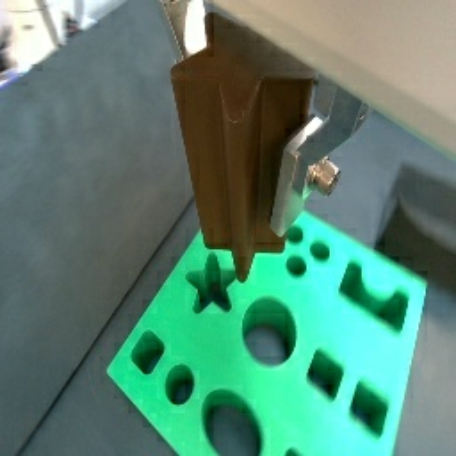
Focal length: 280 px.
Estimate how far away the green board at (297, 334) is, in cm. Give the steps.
Physical size ≈ 27.1 cm
Edges: (130, 334), (415, 334)
Size in the image = 415 - 130 = 285 px
Distance = focal length · physical size / size in the image = 280 · 27.1 / 285 = 26.6 cm
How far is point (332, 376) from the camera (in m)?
0.264
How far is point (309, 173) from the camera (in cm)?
11.2
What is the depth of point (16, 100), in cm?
27.7
